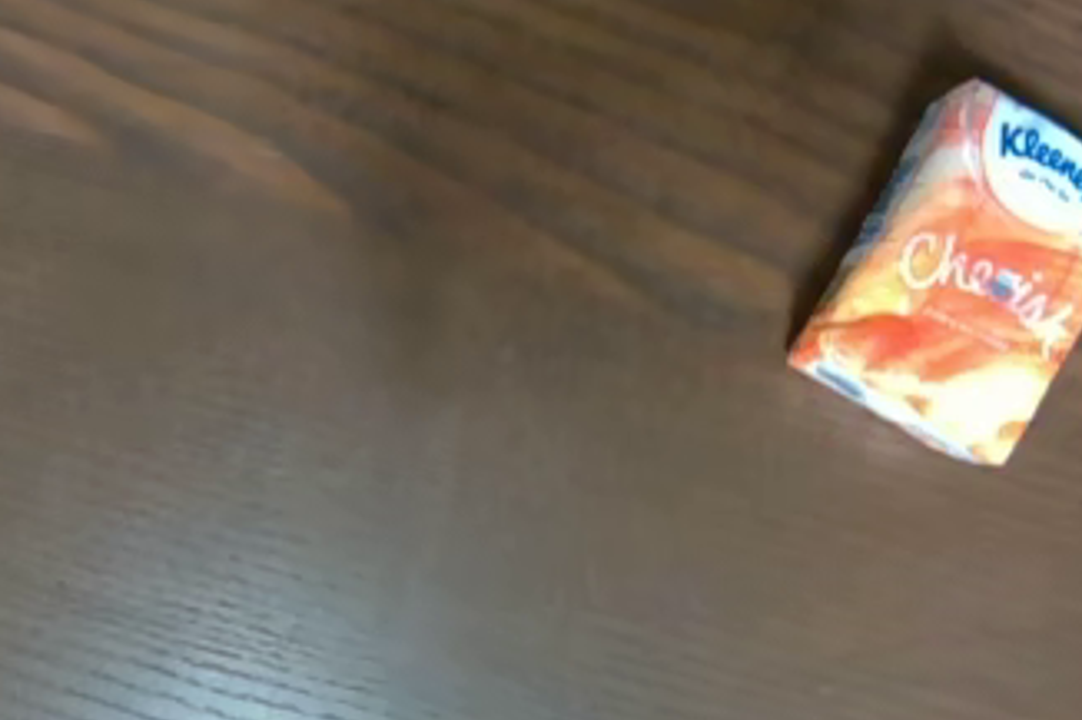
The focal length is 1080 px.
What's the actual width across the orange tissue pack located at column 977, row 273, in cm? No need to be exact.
Close to 5 cm.

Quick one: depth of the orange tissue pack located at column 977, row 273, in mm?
Maybe 242 mm.

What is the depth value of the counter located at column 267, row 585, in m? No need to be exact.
I'd estimate 0.27 m.

